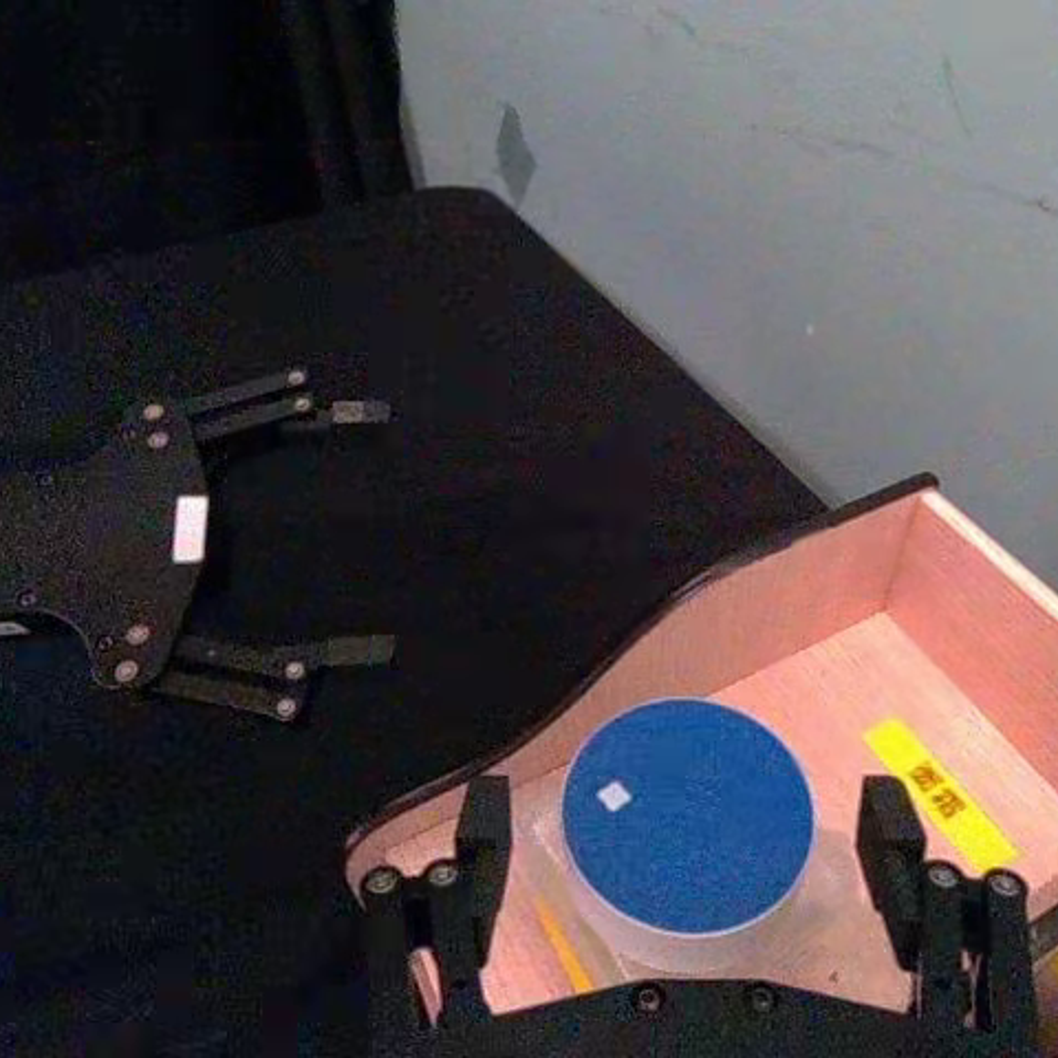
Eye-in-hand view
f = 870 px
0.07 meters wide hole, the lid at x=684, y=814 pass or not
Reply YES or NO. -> YES
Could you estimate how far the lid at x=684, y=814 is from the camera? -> Somewhere near 177 millimeters.
